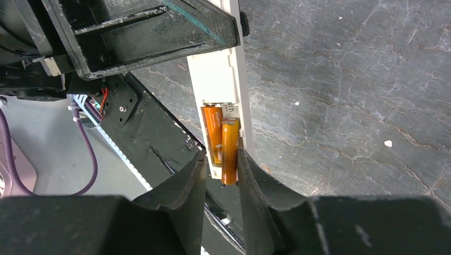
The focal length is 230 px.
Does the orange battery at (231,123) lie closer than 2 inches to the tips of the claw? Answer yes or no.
yes

